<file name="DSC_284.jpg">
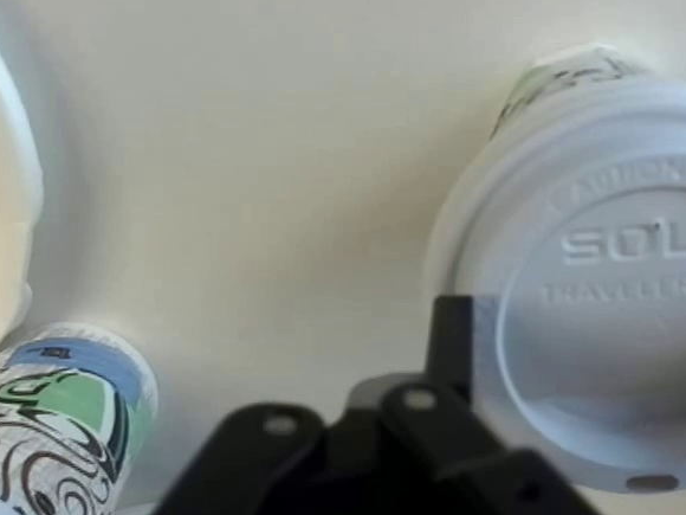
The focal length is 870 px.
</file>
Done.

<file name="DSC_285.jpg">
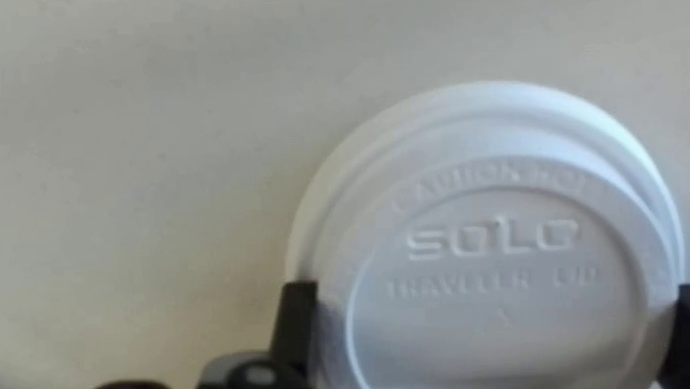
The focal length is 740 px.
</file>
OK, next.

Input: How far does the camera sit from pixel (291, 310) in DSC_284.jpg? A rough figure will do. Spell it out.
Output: Thirty-four centimetres
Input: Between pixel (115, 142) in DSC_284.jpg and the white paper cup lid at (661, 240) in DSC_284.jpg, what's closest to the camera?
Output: The white paper cup lid at (661, 240) in DSC_284.jpg
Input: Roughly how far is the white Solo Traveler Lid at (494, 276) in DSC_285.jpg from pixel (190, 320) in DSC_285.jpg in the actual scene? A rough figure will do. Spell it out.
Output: Seven centimetres
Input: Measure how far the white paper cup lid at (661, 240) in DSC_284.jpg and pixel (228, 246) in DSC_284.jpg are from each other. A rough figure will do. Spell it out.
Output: Twenty centimetres
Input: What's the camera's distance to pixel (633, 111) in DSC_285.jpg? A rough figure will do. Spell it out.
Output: Sixteen centimetres
